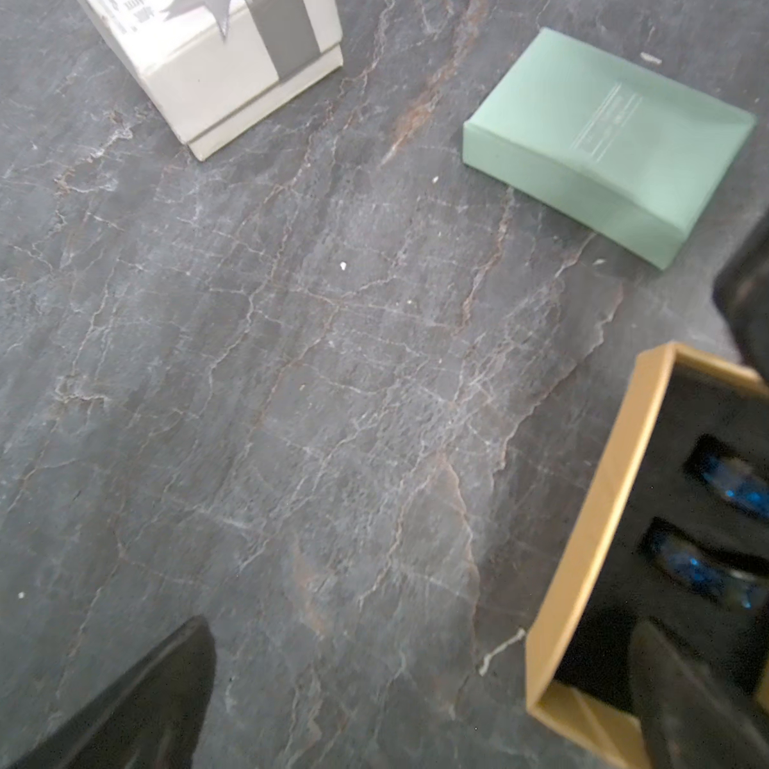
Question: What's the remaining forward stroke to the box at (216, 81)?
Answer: 12.4 cm

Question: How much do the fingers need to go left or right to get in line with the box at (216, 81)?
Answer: Left 7.5 cm

